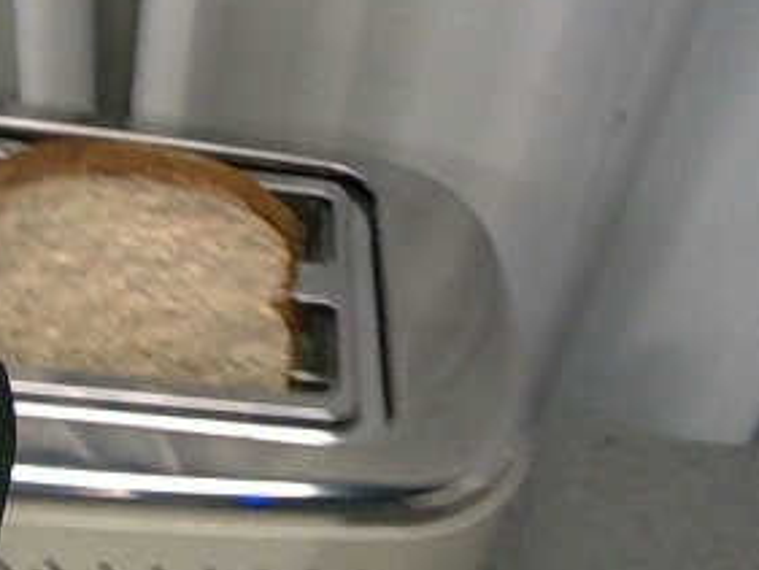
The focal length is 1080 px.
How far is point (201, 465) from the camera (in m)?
0.261
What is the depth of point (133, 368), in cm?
28.8
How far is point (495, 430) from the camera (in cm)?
28.9
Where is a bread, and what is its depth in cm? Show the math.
Location: (109, 260)
Edges: (106, 379), (135, 143)
Apparent size = √((135 - 106)² + (379 - 143)²) = 238 px
Actual size ≈ 6.3 cm
Distance = focal length · actual size / apparent size = 1080 · 6.3 / 238 = 28.6 cm
